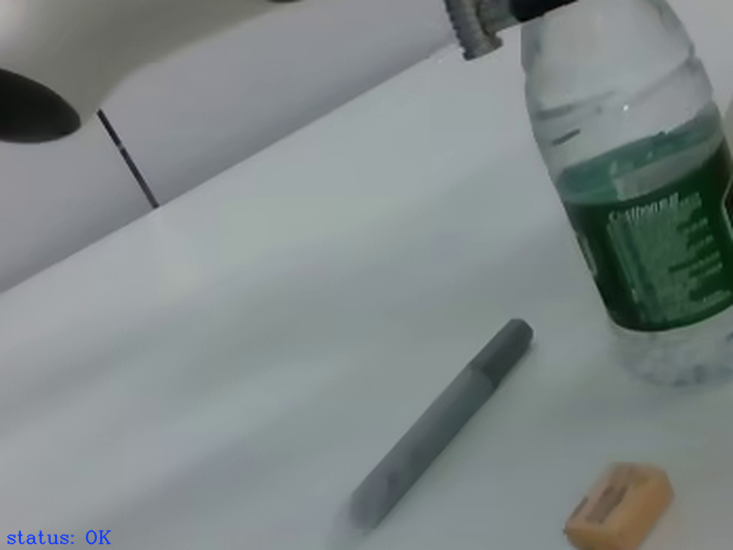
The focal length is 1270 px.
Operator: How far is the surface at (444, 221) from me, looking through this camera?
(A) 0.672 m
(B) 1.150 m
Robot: (A)
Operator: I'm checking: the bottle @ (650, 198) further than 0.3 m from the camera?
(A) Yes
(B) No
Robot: (A)
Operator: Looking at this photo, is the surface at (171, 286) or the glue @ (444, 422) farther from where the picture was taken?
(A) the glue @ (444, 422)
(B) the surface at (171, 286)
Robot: (B)
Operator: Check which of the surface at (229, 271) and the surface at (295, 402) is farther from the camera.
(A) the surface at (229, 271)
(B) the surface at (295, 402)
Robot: (A)
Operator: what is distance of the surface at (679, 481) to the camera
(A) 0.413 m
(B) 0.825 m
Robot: (A)
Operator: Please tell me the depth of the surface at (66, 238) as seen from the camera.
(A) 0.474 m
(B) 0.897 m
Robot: (B)
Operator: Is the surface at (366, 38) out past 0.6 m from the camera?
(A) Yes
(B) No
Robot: (A)
